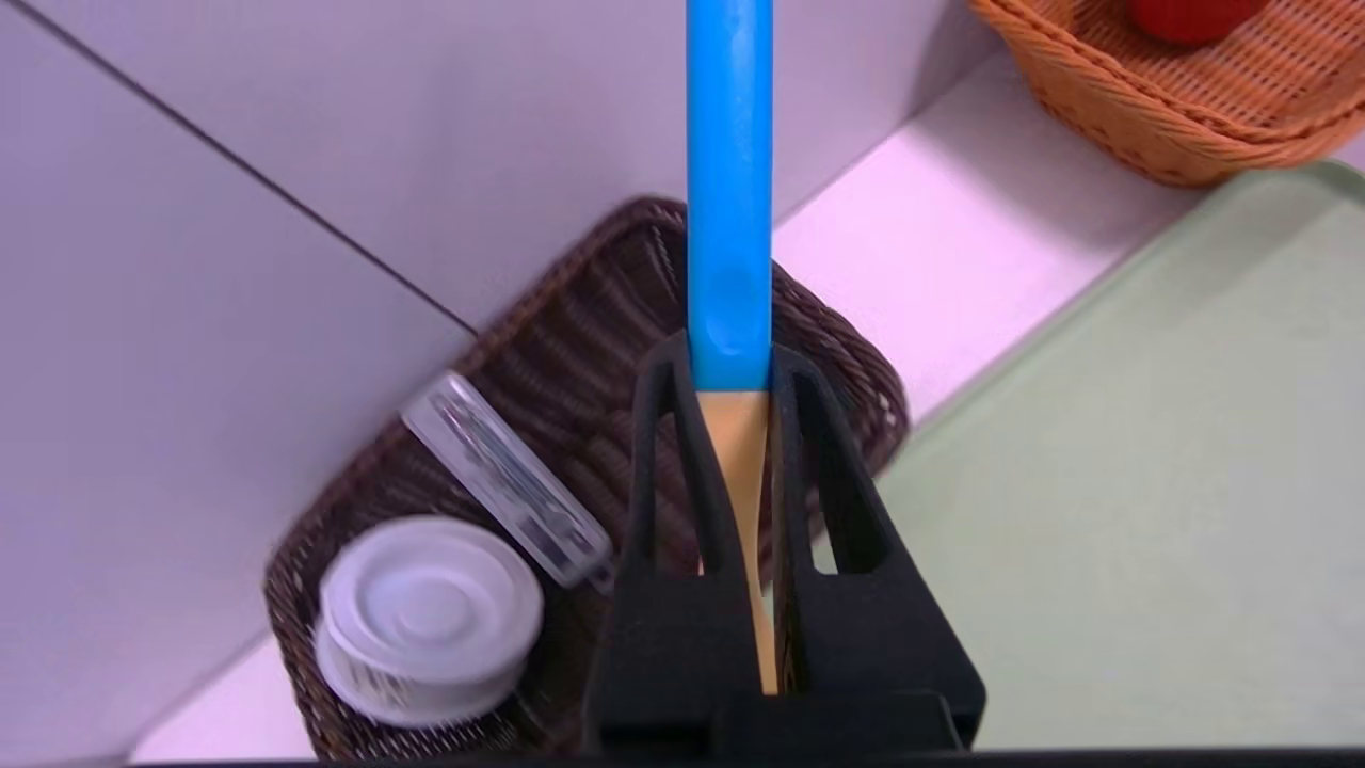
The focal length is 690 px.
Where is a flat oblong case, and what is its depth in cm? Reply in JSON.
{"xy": [511, 475], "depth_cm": 35.6}
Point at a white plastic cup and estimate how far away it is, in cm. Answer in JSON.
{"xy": [428, 613], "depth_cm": 35.7}
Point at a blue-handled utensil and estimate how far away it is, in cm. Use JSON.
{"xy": [731, 212], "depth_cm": 11.7}
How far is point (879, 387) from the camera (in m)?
0.30
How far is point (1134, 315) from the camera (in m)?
0.36
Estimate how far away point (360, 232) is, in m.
0.29
